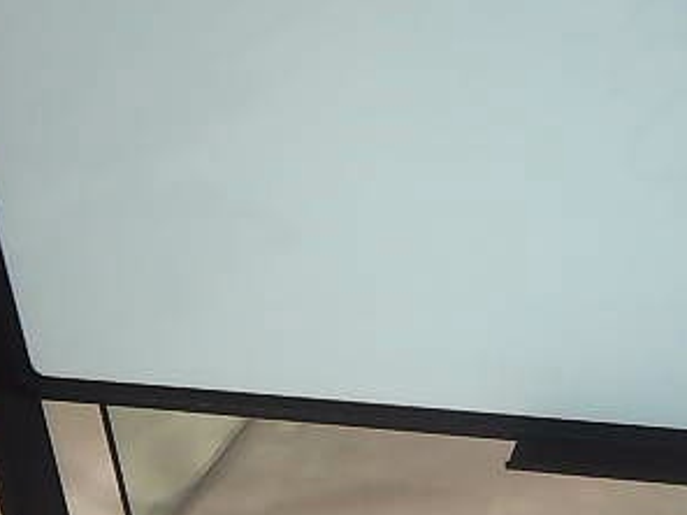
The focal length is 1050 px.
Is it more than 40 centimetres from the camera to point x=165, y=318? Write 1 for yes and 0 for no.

1

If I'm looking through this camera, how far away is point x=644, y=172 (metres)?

The depth is 0.494 metres.

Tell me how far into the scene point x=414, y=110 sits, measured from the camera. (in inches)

Its depth is about 20.4 inches.

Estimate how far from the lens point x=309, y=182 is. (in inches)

The depth is 21.6 inches.

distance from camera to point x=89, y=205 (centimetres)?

59.4 centimetres or so.

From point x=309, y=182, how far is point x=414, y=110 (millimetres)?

Straight line: 68 millimetres.

